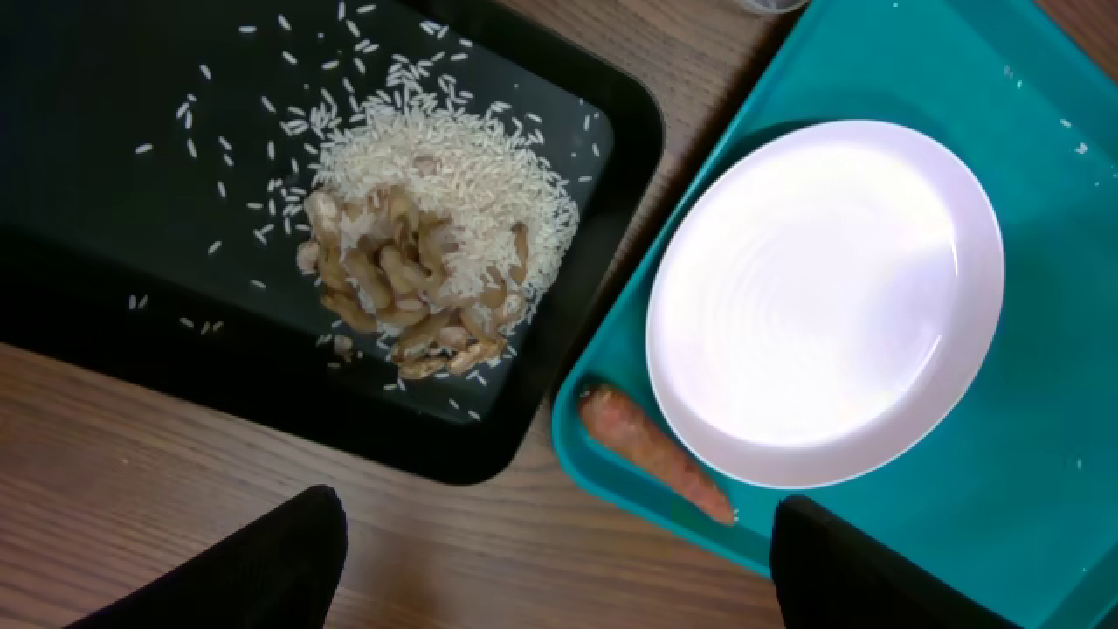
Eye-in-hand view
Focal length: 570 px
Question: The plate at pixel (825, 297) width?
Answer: 19 cm

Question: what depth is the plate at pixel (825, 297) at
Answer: 29 cm

